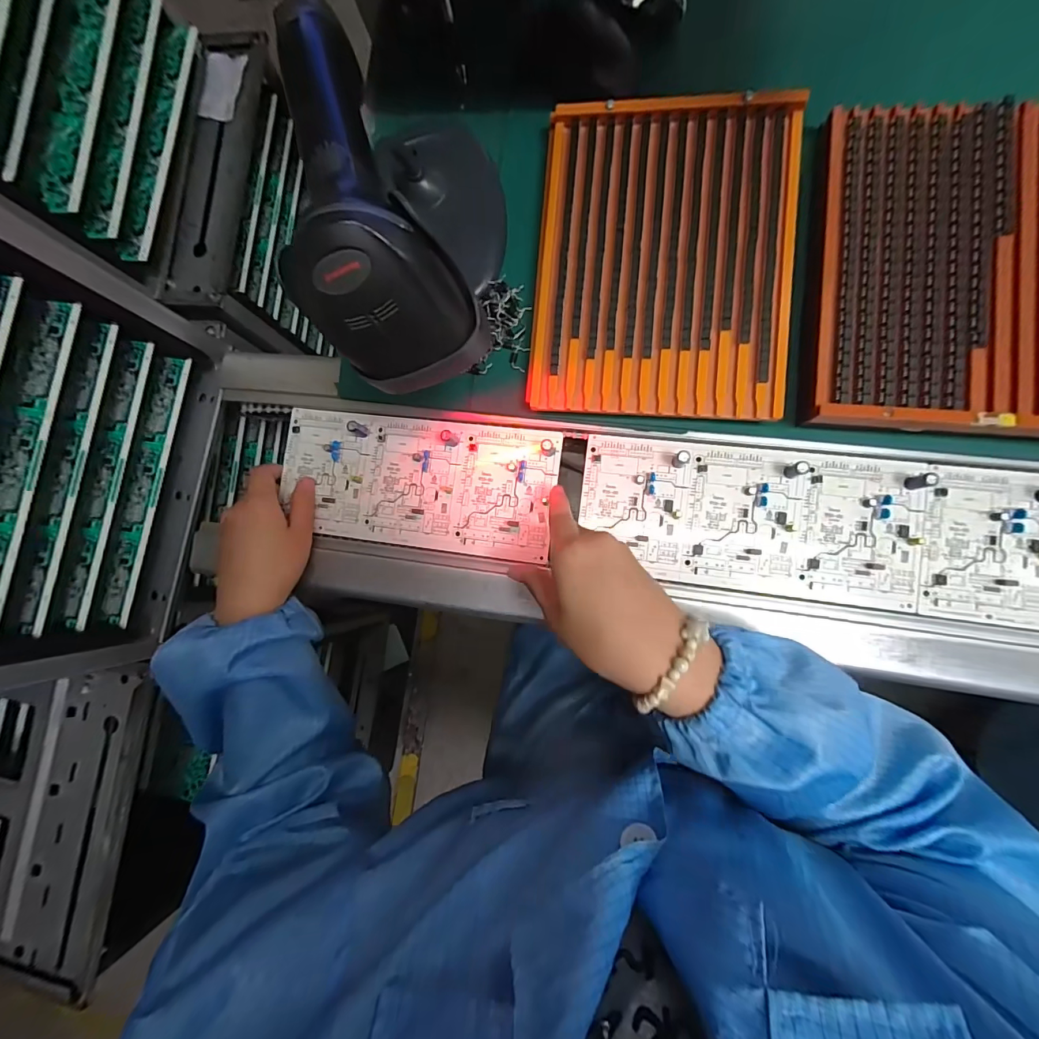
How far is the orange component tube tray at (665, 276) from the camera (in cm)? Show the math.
Opposite edges: (665, 97), (665, 418)
Actual span ~ 24.9 cm
Span in pixels = 418 - 97 = 321 px
Focal length ~ 440 px
Distance = focal length * actual span / span in pixels = 440 * 24.9 / 321 = 34.1 cm
